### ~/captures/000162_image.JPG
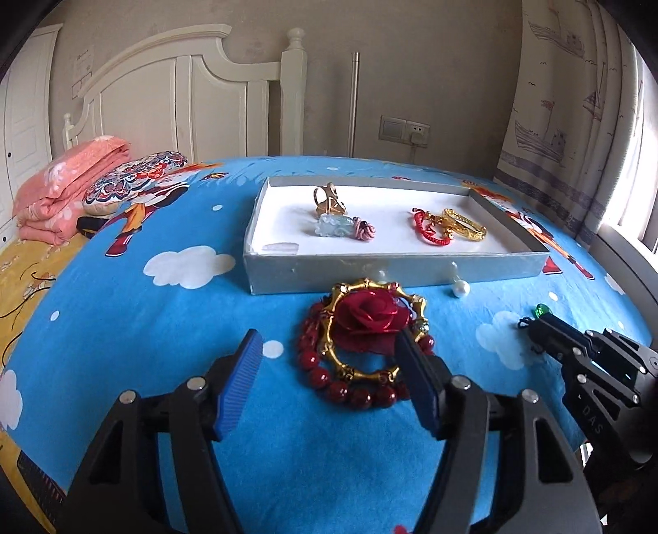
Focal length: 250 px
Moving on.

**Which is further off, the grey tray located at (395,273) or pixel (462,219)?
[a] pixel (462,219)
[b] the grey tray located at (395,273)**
[a] pixel (462,219)

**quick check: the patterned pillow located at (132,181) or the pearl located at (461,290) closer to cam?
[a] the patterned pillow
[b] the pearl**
[b] the pearl

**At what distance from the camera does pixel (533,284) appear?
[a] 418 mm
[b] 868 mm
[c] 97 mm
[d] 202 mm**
[d] 202 mm

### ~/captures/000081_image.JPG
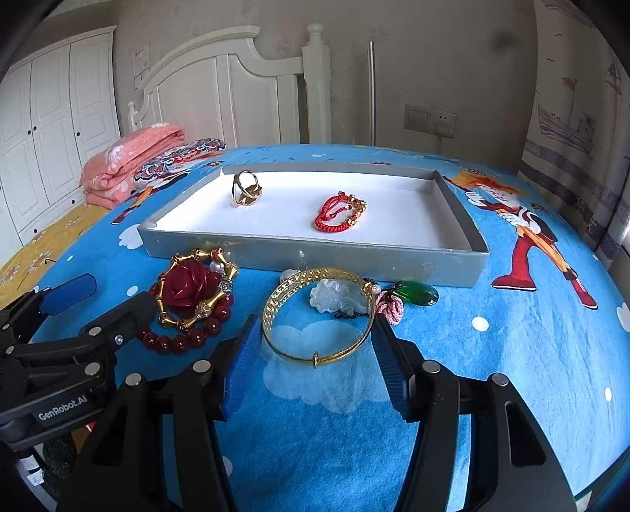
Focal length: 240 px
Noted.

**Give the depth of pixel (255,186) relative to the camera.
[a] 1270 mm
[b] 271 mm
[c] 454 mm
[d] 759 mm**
[b] 271 mm

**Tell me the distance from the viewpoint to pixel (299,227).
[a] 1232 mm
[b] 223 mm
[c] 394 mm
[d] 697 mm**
[b] 223 mm

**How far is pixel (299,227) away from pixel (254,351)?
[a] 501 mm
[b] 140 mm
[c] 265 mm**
[b] 140 mm

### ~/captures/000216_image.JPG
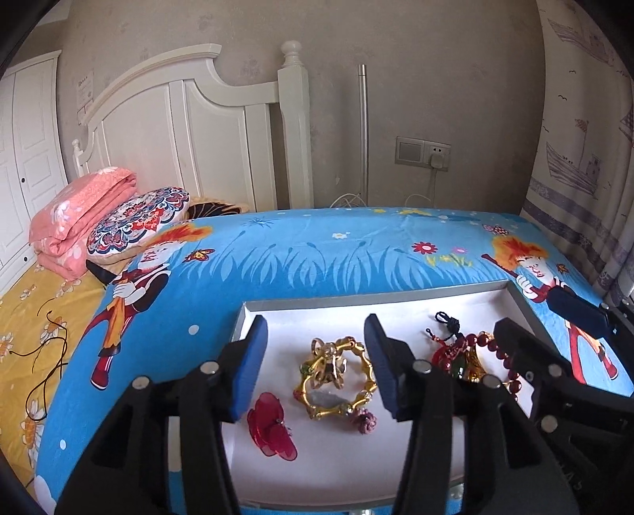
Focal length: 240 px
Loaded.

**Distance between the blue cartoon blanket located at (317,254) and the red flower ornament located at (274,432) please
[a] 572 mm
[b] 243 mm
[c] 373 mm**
[b] 243 mm

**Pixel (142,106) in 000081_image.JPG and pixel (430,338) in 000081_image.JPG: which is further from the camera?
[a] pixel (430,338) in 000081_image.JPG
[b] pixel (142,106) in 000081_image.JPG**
[b] pixel (142,106) in 000081_image.JPG

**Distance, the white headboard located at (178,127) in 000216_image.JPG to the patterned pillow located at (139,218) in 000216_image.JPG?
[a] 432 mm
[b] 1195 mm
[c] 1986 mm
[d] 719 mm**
[a] 432 mm

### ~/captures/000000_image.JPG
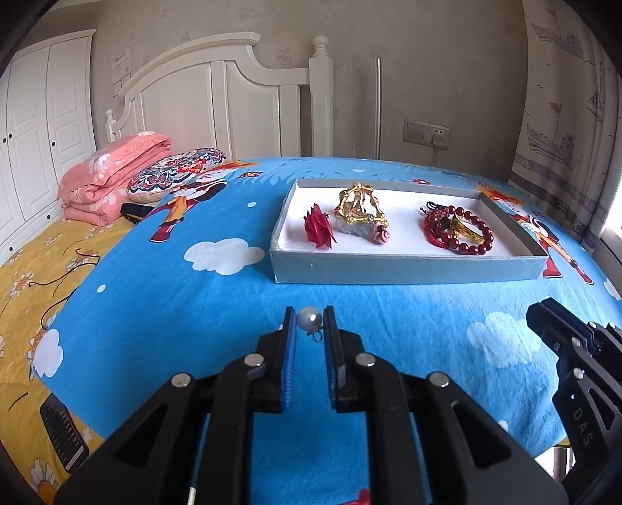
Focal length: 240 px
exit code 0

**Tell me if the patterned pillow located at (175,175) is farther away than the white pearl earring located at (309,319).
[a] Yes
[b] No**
[a] Yes

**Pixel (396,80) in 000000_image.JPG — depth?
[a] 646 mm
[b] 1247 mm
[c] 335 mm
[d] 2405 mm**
[a] 646 mm

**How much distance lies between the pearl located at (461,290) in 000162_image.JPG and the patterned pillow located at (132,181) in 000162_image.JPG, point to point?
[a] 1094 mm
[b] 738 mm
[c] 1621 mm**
[b] 738 mm

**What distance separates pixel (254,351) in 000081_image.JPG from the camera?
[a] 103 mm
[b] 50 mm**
[a] 103 mm

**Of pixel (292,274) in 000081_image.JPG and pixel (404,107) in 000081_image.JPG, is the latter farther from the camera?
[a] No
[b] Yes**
[b] Yes

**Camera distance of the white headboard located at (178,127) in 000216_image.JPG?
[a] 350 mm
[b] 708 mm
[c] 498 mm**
[b] 708 mm

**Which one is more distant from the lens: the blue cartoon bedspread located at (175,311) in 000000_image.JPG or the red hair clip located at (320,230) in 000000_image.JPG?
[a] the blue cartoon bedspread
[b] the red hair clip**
[b] the red hair clip

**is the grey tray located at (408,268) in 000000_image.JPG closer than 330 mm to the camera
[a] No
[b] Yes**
[b] Yes

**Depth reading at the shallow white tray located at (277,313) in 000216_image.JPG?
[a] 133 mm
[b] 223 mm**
[b] 223 mm

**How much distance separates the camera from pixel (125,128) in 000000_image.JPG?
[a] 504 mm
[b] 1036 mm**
[b] 1036 mm

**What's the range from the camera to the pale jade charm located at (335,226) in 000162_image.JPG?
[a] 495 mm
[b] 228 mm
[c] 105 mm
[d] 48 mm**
[b] 228 mm

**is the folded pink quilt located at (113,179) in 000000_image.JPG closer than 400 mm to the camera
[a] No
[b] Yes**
[a] No

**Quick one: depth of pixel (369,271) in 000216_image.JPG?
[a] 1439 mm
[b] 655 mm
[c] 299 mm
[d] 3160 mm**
[c] 299 mm

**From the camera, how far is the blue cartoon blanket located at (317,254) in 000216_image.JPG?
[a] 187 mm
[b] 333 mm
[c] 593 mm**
[b] 333 mm

